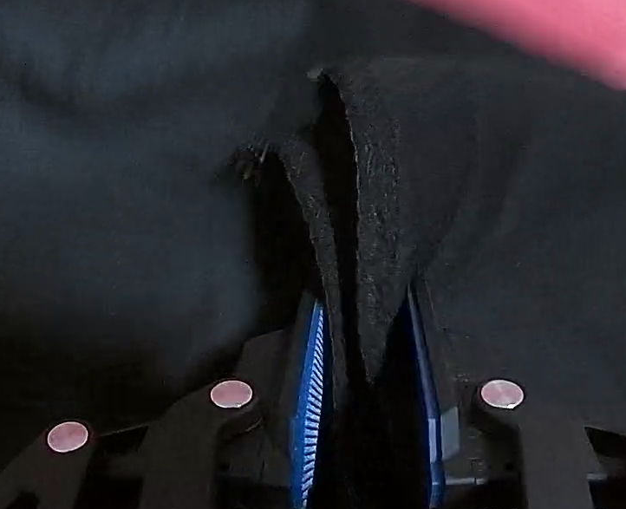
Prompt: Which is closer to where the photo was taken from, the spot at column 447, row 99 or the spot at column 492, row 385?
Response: The spot at column 492, row 385.

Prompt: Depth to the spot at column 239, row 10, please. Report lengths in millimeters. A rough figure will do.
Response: 154 mm.

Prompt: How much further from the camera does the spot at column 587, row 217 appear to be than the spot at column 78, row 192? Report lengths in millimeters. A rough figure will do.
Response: 63 mm.

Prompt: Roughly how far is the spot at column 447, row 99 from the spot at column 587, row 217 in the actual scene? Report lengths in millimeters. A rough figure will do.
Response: 80 mm.

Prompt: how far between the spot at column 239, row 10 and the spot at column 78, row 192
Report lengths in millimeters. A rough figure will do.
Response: 77 mm.

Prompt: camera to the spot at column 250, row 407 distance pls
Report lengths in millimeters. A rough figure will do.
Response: 78 mm.

